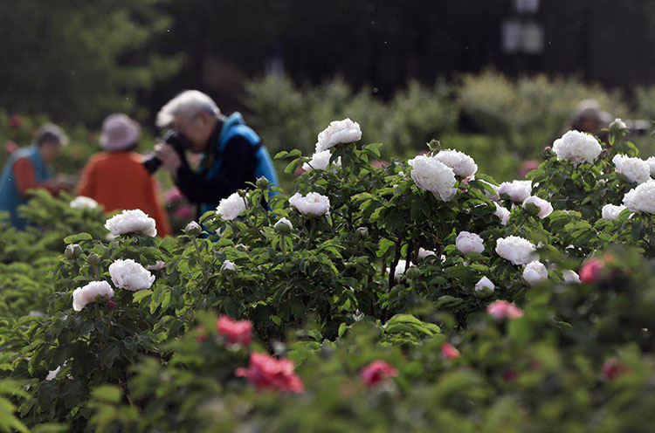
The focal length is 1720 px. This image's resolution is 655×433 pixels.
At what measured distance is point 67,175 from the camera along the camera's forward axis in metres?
27.8

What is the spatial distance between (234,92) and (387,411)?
2387 inches

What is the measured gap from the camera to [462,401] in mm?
3227

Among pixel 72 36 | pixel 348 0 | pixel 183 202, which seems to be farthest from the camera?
pixel 348 0

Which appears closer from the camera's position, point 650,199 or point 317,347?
point 317,347

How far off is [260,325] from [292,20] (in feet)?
188

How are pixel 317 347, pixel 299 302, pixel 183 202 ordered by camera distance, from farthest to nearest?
pixel 183 202 > pixel 299 302 > pixel 317 347

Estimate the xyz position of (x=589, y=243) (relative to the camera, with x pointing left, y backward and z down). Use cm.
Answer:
(-90, -594, 9)

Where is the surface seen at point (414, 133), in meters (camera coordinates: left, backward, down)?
(-1.40, -27.81, -1.34)

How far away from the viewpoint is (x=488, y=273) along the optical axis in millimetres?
5562

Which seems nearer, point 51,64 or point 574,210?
point 574,210

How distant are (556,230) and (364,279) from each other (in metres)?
0.74

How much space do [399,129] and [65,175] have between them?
5.40m

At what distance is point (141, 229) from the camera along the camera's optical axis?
6.27 m

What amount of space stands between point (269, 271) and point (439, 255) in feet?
2.64

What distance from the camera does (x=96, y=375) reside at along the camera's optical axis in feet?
18.2

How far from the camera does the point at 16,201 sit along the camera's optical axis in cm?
1495

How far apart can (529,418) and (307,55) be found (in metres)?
61.5

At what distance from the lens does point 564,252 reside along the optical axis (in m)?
5.85

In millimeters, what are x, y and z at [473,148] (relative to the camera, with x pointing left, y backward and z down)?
(-2009, -23687, -929)

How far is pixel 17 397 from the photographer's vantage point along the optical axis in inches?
244

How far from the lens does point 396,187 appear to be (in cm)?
567

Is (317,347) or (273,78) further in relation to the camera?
(273,78)
